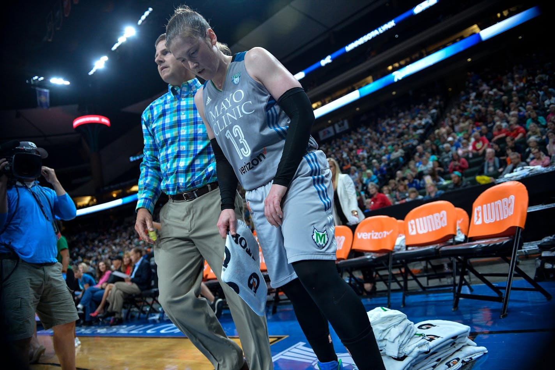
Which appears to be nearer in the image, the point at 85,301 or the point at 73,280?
the point at 73,280

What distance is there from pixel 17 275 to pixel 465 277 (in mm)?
4635

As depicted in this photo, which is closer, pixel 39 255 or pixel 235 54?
pixel 235 54

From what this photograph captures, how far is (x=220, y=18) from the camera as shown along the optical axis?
12555 mm

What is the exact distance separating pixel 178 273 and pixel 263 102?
94 centimetres

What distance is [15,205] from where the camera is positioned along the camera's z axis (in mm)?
2209

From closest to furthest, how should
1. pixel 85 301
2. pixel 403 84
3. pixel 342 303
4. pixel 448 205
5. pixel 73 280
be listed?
pixel 342 303, pixel 448 205, pixel 73 280, pixel 85 301, pixel 403 84

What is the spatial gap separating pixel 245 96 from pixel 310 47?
1758 cm

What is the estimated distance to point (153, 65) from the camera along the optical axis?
1528 cm

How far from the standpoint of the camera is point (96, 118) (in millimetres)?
19094

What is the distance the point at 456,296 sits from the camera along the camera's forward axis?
2.76m

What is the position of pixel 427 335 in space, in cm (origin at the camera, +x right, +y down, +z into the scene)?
(69, 69, 164)

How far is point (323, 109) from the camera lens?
51.6 ft

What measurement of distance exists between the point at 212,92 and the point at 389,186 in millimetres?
8893

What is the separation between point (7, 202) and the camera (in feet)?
7.16

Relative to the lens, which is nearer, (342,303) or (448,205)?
(342,303)

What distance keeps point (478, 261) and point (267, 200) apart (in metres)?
5.54

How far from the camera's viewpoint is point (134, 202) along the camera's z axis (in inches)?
900

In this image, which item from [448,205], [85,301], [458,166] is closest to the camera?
[448,205]

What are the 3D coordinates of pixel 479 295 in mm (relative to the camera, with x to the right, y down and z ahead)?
(1550, 843, 2736)

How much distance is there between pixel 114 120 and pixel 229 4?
13090 mm

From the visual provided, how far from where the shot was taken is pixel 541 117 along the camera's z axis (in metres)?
8.33

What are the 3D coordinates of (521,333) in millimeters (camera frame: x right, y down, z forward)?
(1288, 782, 1889)
